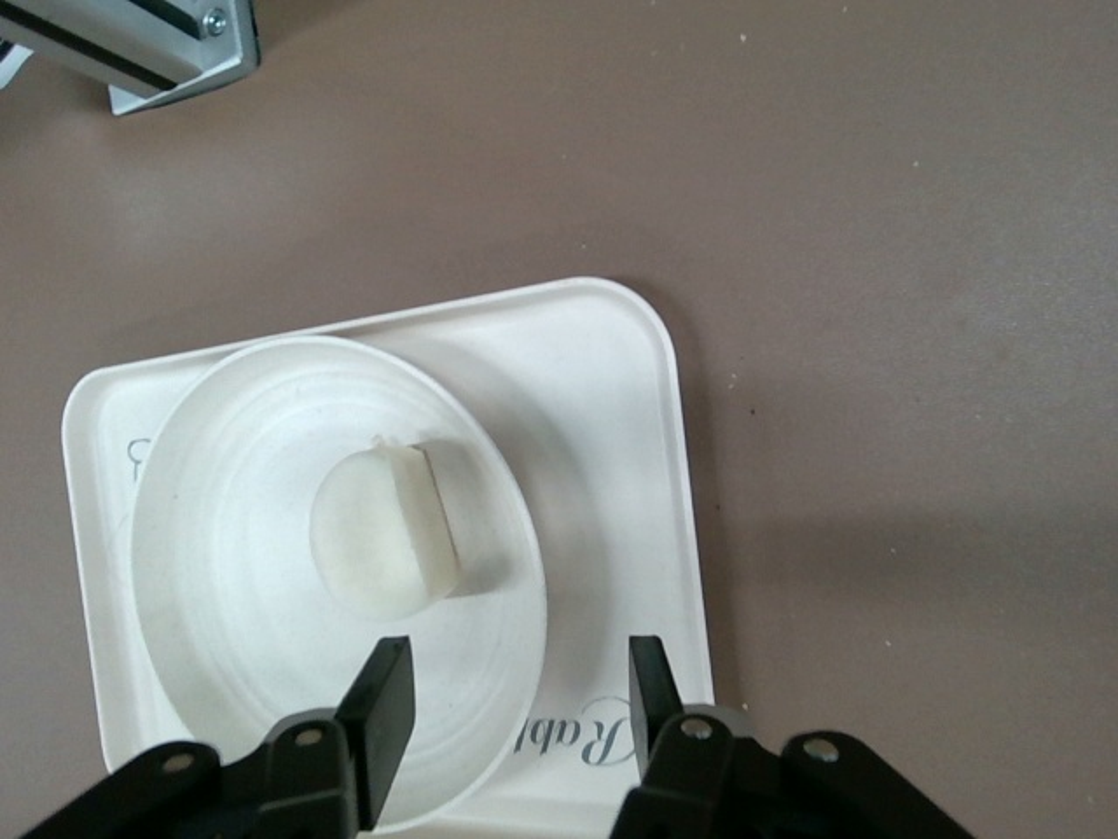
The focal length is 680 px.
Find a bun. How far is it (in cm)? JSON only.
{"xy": [385, 525], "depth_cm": 24.2}
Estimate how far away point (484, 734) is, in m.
0.27
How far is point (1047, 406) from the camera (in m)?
0.21
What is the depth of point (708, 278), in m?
0.24
